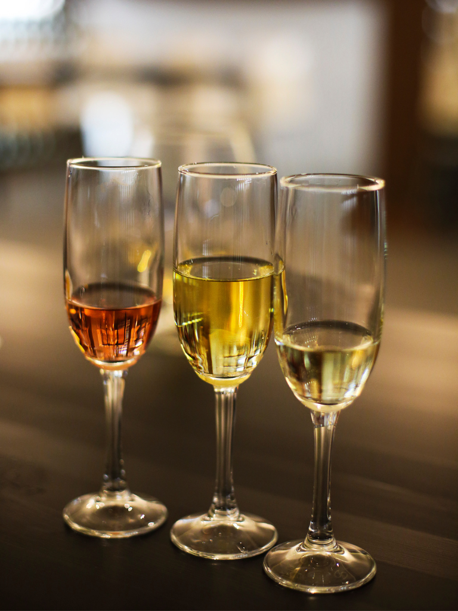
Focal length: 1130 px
Euclidean distance the glass foot at <319, 567> to the glass rim at <333, 188> = 0.191 m.
distance from camera to the champagne flute at <328, 345> = 0.555 m.
sensor-to-golden yellow wine at <223, 315> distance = 0.584 m.
